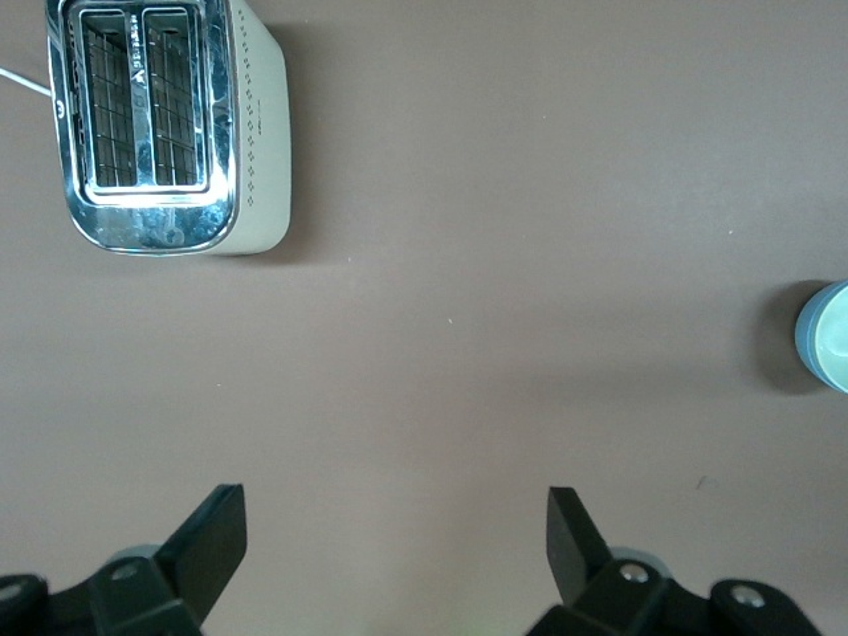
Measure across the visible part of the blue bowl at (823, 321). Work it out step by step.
True size ≈ 9.8 cm
Edge pixels: (821, 290), (821, 379)
Size in pixels = 379 − 290 = 89 px
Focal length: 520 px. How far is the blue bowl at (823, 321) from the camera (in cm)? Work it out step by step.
Distance from the camera = focal length × true size ÷ size in pixels = 520 × 9.8 ÷ 89 = 57.3 cm
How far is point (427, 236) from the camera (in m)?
0.603
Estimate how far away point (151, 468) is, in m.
0.655
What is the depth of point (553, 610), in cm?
8.8
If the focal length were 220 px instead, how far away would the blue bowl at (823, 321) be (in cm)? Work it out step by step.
Distance from the camera = focal length × true size ÷ size in pixels = 220 × 9.8 ÷ 89 = 24.2 cm
